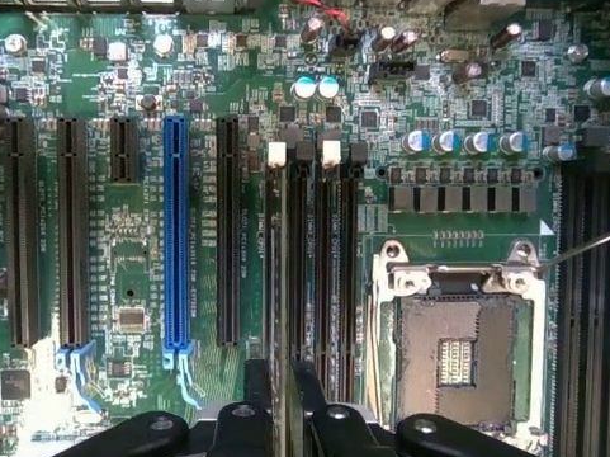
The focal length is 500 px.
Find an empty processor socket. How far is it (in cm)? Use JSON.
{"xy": [459, 345], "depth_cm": 20.7}
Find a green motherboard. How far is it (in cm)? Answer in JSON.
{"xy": [156, 65], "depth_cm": 20.0}
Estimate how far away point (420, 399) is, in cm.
20.7
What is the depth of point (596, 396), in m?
0.212
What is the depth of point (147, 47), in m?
0.199
